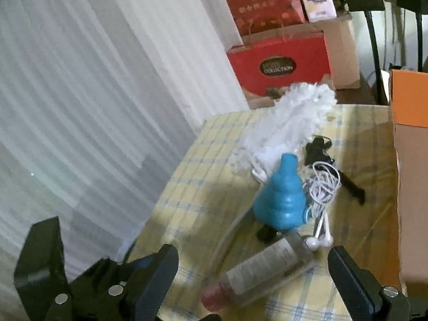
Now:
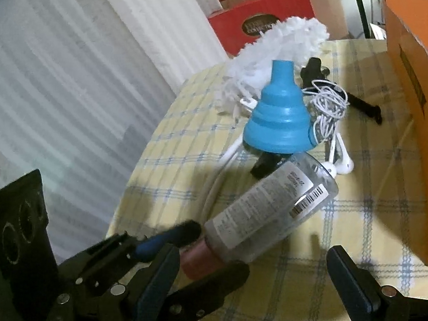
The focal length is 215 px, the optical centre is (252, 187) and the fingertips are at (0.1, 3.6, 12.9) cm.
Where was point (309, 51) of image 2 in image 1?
[315, 124]
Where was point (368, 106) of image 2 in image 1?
[355, 188]
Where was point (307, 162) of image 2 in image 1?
[297, 241]
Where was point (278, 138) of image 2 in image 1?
[278, 217]
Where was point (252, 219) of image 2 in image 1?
[255, 277]
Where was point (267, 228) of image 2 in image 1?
[264, 283]
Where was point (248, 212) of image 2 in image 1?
[251, 272]
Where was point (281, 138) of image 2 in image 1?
[281, 218]
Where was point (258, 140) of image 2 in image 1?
[263, 216]
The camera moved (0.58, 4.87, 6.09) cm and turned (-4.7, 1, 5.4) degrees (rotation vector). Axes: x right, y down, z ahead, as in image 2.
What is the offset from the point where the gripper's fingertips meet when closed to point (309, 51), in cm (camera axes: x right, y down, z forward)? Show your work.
Same point in image 1: (315, 124)
Lens distortion: too large to triangulate
Estimated depth: about 21.2 cm
Right of the camera: about 6.7 cm
Down from the camera: about -16.3 cm
From the fingertips = (right, down, depth) - fingertips = (6.7, -16.3, 21.2) - (0.1, 3.6, 12.9) = (6.6, -19.9, 8.3) cm
Between the fingers? no
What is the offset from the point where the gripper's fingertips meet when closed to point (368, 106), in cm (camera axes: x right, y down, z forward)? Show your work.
Same point in image 1: (355, 188)
Lens distortion: too large to triangulate
Estimated depth: about 17.5 cm
Right of the camera: about 11.1 cm
Down from the camera: about -7.8 cm
From the fingertips = (right, down, depth) - fingertips = (11.1, -7.8, 17.5) - (0.1, 3.6, 12.9) = (11.0, -11.4, 4.6) cm
Between the fingers? no
